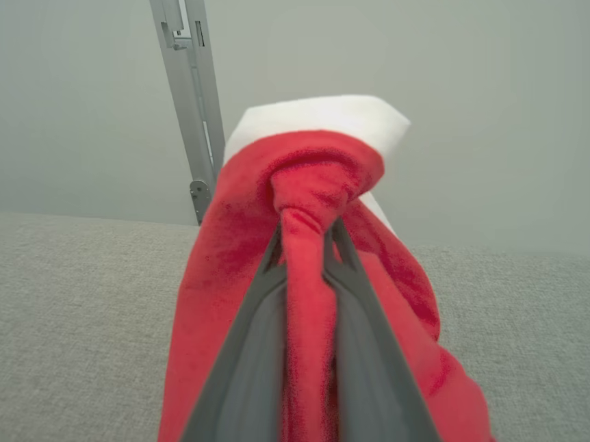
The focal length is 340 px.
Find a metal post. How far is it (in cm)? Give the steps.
Position in the image: (188, 79)
Edges: (169, 86), (215, 76)
Size in pixels = sqrt((215 - 169)^2 + (86 - 76)^2) = 47 px
Physical size ≈ 7.8 cm
Depth = focal length * physical size / size in pixels = 340 * 7.8 / 47 = 56.4 cm
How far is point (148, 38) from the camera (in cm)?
50.8
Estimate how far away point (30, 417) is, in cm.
16.6
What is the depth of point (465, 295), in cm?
24.7
